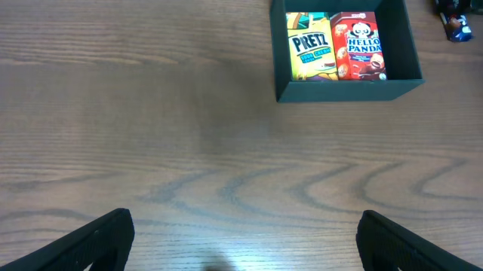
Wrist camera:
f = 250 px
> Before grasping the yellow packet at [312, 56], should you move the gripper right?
yes
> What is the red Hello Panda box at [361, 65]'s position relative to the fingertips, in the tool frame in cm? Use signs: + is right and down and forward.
(18.4, -0.4, 32.0)
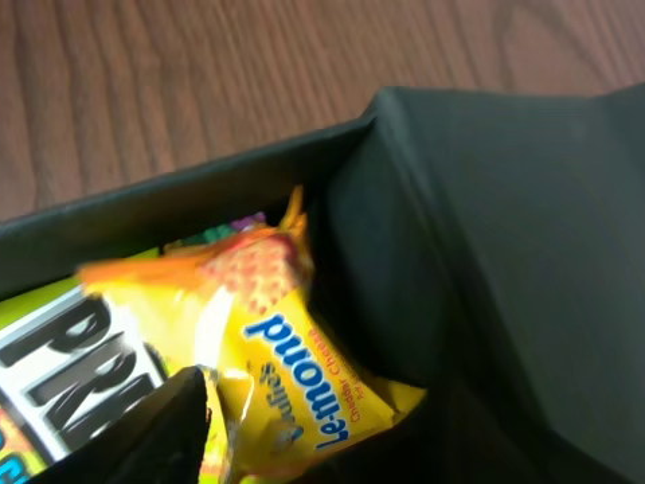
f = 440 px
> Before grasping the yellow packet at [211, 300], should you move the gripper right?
no
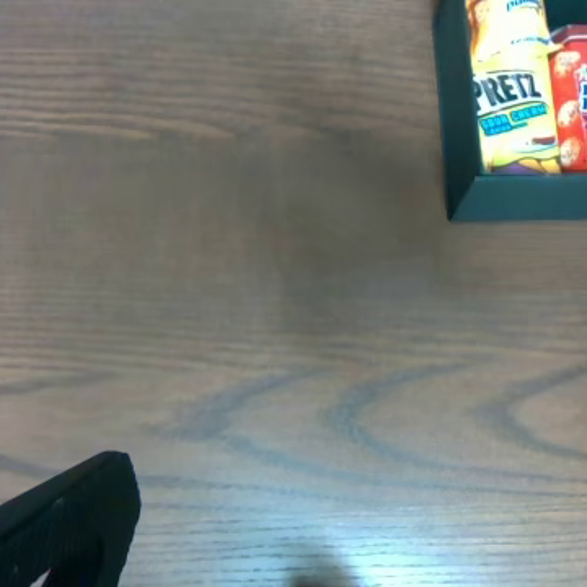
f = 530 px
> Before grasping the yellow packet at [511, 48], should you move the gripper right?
yes
